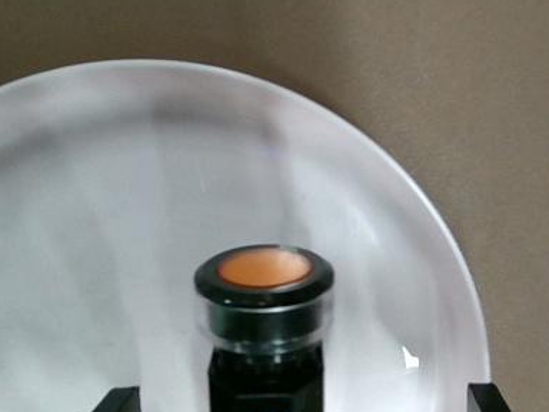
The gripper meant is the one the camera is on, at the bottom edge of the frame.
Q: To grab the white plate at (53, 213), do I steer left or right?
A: Left
